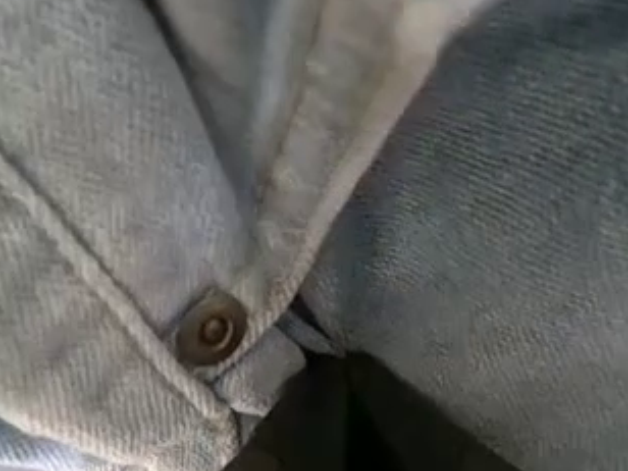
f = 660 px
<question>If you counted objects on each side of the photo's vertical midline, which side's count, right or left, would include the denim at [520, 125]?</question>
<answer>Right</answer>
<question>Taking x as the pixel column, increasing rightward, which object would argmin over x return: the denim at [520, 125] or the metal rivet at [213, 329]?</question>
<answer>The metal rivet</answer>
